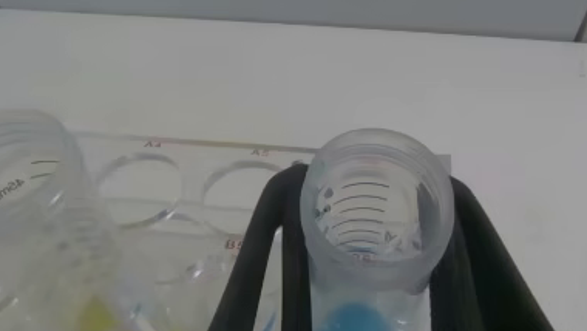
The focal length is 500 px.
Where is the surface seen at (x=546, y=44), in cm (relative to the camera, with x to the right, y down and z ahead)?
(16.3, -7.8, 31.9)

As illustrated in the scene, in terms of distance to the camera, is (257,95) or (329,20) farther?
(329,20)

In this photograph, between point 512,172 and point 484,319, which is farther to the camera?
point 512,172

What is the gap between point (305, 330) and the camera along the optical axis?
0.280 ft

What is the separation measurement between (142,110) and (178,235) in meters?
0.100

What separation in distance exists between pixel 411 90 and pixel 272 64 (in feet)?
0.289

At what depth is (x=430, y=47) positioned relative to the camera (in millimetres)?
324

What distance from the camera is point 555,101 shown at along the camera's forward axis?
0.931ft

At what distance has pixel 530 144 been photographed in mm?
262

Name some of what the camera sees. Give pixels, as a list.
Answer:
- yellow tube (28, 226)

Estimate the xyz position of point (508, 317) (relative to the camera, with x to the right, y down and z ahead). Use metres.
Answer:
(0.037, 0.026, 0.082)

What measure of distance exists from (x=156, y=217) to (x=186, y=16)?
171 mm

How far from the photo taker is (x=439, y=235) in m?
0.099

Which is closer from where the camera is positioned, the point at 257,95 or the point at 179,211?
the point at 179,211

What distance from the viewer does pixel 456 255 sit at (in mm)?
96

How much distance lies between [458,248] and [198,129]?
210 millimetres

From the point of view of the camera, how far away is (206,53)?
33.3 centimetres

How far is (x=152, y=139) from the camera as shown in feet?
0.931
